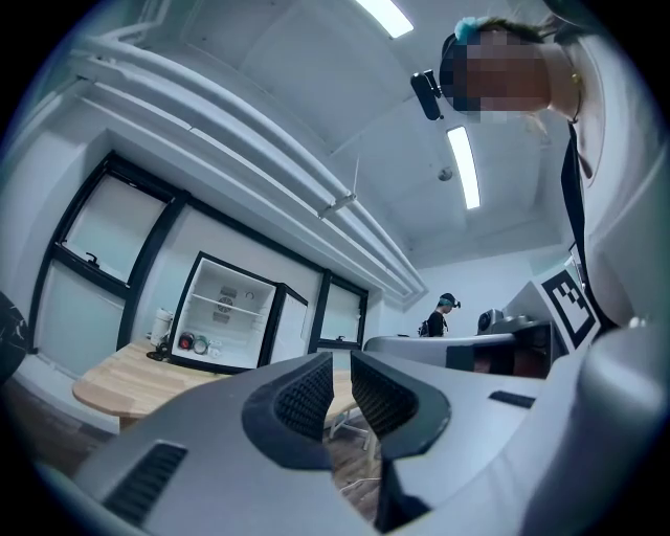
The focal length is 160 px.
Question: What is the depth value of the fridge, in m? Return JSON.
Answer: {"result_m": 0.718}

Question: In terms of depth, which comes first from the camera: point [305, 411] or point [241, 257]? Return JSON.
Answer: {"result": "point [305, 411]"}

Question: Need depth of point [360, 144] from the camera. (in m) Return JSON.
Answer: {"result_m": 1.735}

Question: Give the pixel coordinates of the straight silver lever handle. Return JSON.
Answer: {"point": null}

